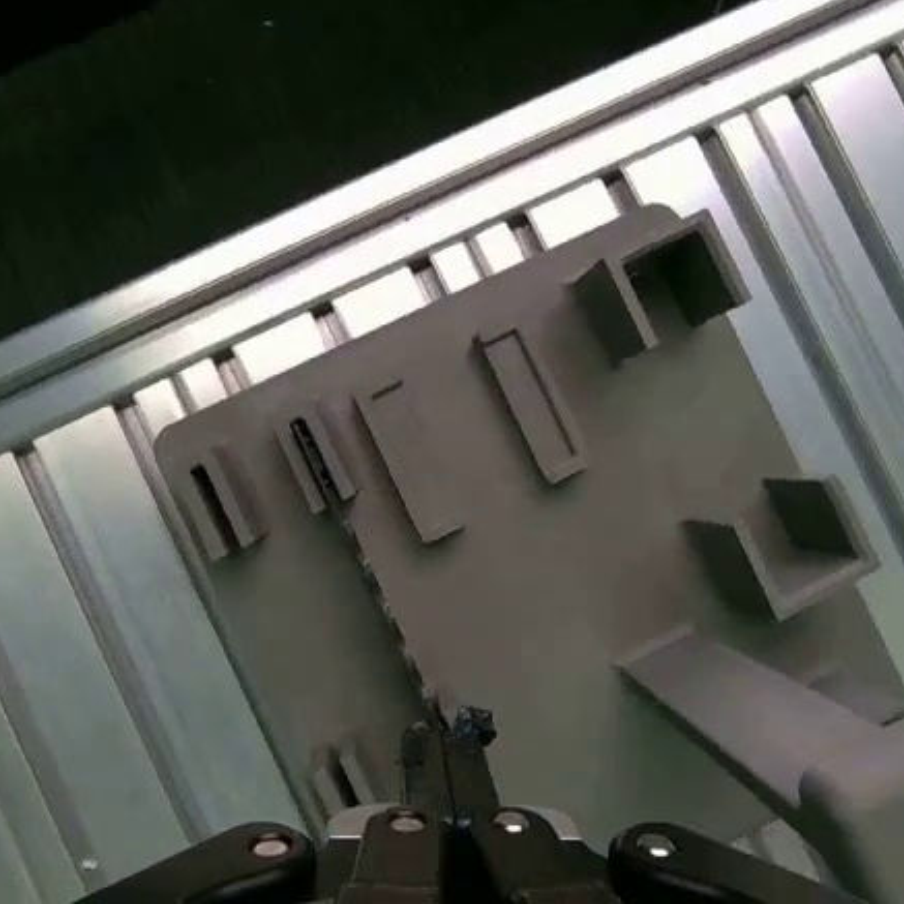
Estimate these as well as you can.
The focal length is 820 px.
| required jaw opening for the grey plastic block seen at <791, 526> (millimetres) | 49 |
